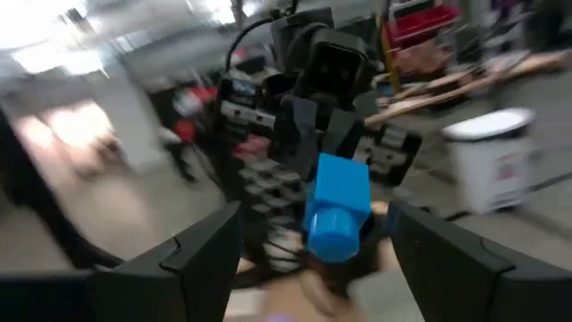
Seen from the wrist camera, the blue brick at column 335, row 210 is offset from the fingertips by 16 millimeters to the right.
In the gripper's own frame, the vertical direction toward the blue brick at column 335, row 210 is down.
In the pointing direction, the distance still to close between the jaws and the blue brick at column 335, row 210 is 47 millimeters.
